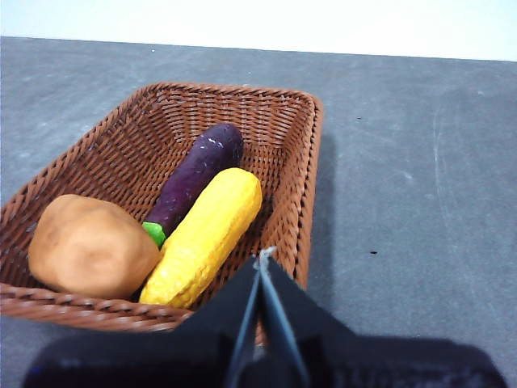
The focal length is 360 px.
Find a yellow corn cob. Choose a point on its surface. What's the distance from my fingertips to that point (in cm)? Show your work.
Where the fingertips would meet: pixel (264, 263), depth ≈ 13.4 cm
Yellow corn cob: pixel (196, 250), depth ≈ 21.9 cm
Forward = object depth - fingertip depth = 21.9 - 13.4 = 8.5 cm
Right of the fingertips ≈ -4.1 cm
Down from the fingertips ≈ 0.9 cm
Straight-line distance = sqrt(forward^2 + right^2 + down^2) = sqrt(8.5^2 + (-4.1)^2 + 0.9^2) = 9.5 cm
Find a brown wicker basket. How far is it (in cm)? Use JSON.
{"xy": [121, 163], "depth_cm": 32.4}
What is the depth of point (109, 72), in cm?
59.9
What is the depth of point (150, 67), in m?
0.62
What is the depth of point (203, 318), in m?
0.08
